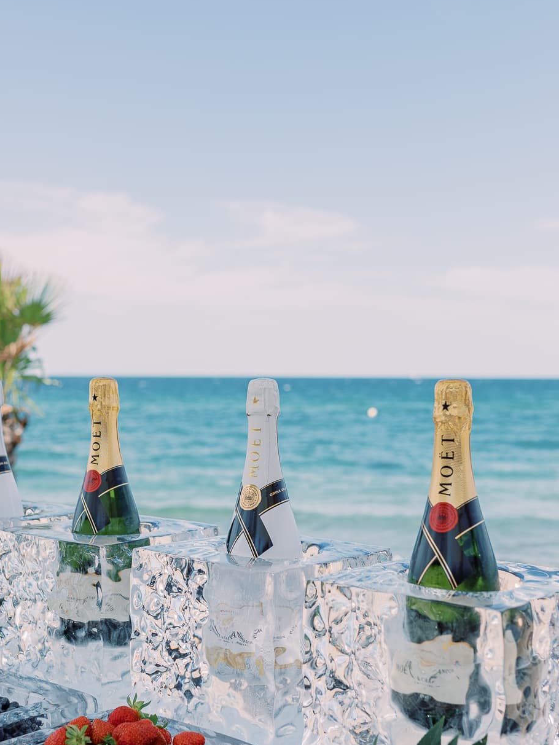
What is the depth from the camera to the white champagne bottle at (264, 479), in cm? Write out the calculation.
Edges: (264, 378), (264, 559)
True size across the line of sight ~ 23.1 cm
Size in pixels = 559 - 378 = 181 px
Focal length ~ 860 px
Depth = focal length * true size / size in pixels = 860 * 23.1 / 181 = 109.8 cm
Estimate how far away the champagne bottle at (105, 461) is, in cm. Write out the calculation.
Edges: (106, 378), (105, 535)
True size across the line of sight ~ 23.1 cm
Size in pixels = sqrt((106 - 105)**2 + (535 - 378)**2) = 157 px
Depth = focal length * true size / size in pixels = 860 * 23.1 / 157 = 126.5 cm
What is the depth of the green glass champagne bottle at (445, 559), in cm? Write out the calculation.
Edges: (460, 381), (433, 724)
True size across the line of sight ~ 35.0 cm
Size in pixels = sqrt((460 - 433)**2 + (724 - 381)**2) = 344 px
Depth = focal length * true size / size in pixels = 860 * 35.0 / 344 = 87.5 cm
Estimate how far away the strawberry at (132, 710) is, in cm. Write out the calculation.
Edges: (107, 720), (157, 717)
True size across the line of sight ~ 4.9 cm
Size in pixels = sqrt((157 - 107)**2 + (720 - 717)**2) = 50 px
Depth = focal length * true size / size in pixels = 860 * 4.9 / 50 = 84.3 cm
